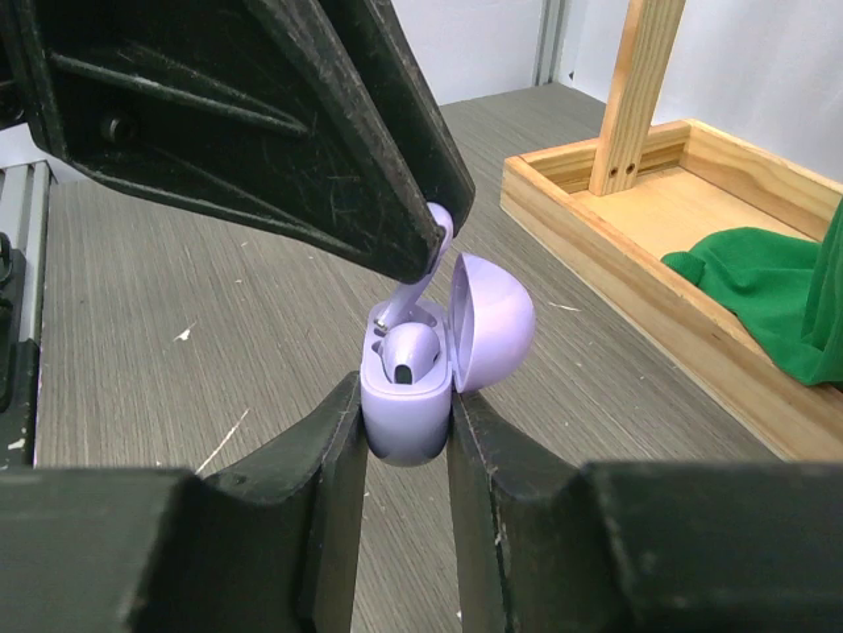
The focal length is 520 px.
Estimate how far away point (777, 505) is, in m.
0.033
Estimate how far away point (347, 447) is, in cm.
9.9
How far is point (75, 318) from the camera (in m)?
0.404
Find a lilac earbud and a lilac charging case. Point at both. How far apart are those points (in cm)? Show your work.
Lilac earbud: at (411, 348), depth ≈ 11.1 cm
Lilac charging case: at (488, 329), depth ≈ 10.5 cm
Offset in the image plane ≈ 1.6 cm
Depth offset = 11.1 − 10.5 = 0.6 cm
Distance = √(offset in the image plane² + depth offset²) = √(1.6² + 0.6²) = 1.7 cm
